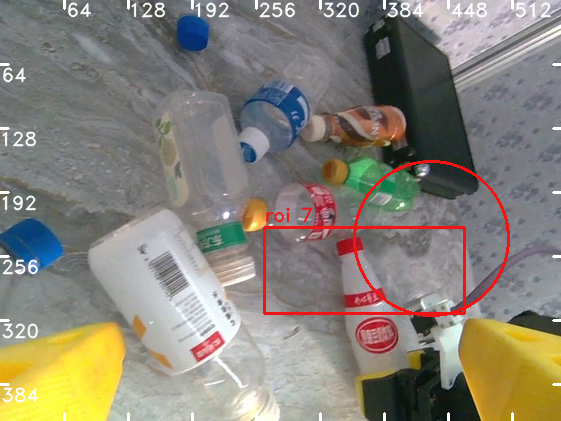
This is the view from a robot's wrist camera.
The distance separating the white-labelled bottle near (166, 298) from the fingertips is 6in.
